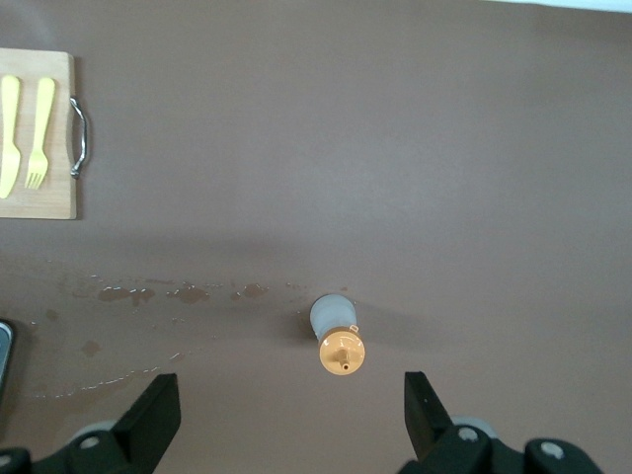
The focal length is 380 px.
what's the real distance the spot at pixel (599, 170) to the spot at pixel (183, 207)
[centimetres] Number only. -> 65.6
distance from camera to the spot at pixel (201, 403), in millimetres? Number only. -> 605
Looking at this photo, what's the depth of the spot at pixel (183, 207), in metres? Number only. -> 0.582
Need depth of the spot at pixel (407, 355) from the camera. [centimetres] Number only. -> 61.1
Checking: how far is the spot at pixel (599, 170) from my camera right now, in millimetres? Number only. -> 600
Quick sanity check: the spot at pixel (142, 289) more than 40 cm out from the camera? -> yes
